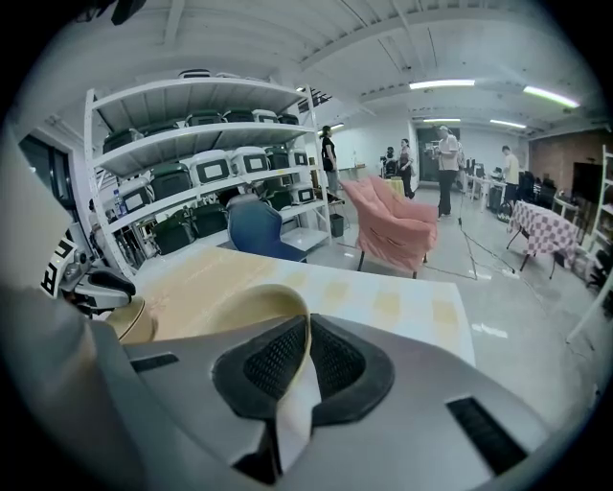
Check whether the distance from the camera to pixel (x=295, y=330) is below 200 millimetres. True or false?
=> True
What's the camera's distance to pixel (x=391, y=230)?
=> 873 millimetres
depth check: pixel (x=176, y=230) beyond pixel (x=408, y=218)? True or false?
=> False
